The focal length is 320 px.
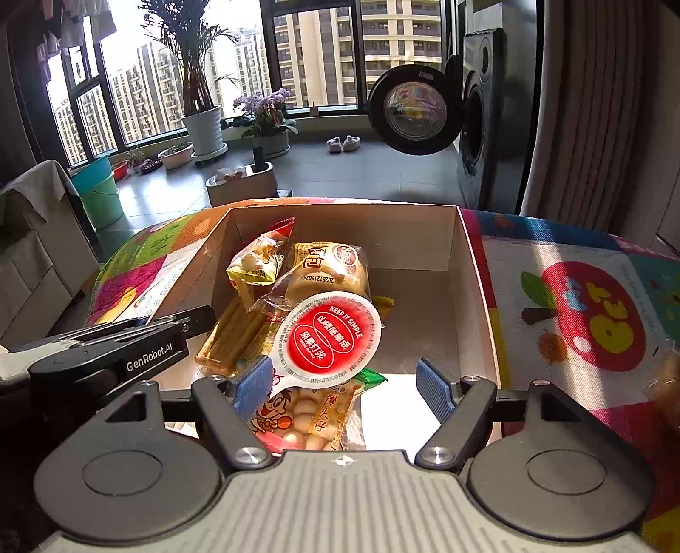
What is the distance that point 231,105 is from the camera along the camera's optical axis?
88.53 inches

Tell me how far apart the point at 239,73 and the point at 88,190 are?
151.9cm

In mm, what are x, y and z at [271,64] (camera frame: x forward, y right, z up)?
(2022, -585, 1770)

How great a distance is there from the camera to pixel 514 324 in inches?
8.96

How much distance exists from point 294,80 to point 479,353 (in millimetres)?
2679

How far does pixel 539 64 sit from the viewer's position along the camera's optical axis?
50.4 cm

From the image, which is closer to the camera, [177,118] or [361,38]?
[361,38]

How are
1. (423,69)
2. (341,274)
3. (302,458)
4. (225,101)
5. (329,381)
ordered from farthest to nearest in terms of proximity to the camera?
1. (225,101)
2. (423,69)
3. (341,274)
4. (329,381)
5. (302,458)

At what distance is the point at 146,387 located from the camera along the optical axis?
0.253ft

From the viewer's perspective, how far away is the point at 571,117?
0.498 m

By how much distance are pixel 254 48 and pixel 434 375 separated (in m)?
2.796

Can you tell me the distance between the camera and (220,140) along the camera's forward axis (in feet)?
7.375

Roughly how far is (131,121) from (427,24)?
305.6cm

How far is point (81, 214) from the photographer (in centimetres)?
104.7

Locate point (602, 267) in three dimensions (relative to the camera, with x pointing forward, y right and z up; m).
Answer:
(0.263, 0.281, 0.023)

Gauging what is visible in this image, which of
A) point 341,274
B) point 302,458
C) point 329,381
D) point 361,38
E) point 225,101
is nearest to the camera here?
point 302,458

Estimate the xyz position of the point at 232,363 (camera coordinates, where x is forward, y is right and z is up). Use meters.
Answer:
(0.206, -0.078, -0.052)

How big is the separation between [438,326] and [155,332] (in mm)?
193

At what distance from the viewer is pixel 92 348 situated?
0.327ft

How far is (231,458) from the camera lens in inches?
2.17

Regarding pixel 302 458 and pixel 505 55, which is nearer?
pixel 302 458

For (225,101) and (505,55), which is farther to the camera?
(225,101)

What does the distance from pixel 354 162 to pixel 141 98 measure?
2.483m
